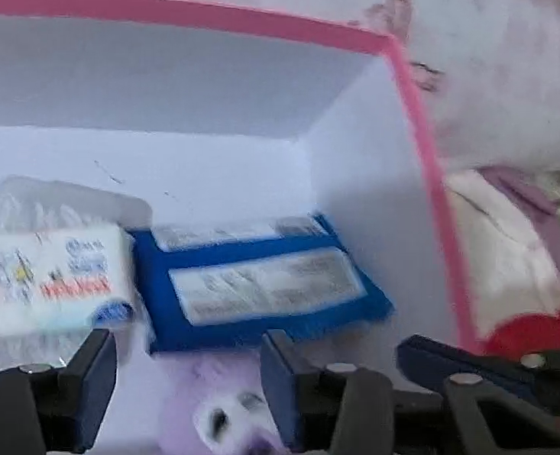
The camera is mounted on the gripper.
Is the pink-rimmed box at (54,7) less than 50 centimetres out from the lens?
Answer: Yes
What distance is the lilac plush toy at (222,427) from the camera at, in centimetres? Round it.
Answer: 23
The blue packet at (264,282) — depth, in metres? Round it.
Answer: 0.26
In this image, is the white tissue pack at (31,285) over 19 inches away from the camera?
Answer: No
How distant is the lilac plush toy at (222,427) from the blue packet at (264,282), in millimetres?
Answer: 68
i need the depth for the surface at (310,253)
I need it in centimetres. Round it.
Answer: 28
